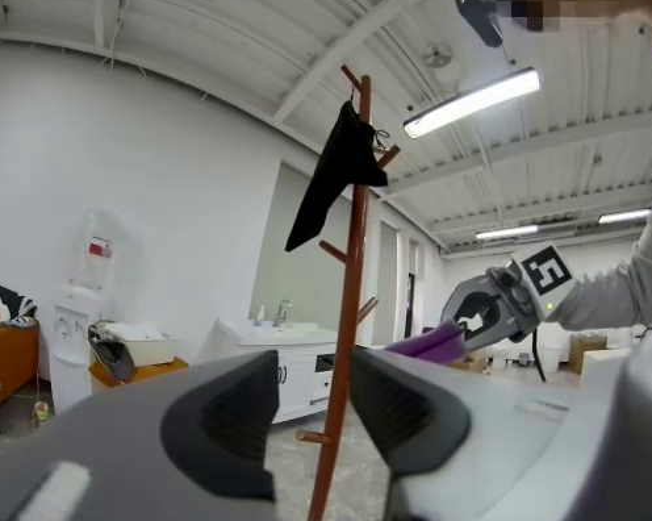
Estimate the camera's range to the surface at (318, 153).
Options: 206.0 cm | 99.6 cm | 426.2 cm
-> 206.0 cm
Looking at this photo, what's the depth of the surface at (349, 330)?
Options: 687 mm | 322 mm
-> 322 mm
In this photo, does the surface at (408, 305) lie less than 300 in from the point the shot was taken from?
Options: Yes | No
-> Yes
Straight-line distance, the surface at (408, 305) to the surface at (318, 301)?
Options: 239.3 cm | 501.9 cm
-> 239.3 cm
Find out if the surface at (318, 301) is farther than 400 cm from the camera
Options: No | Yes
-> No
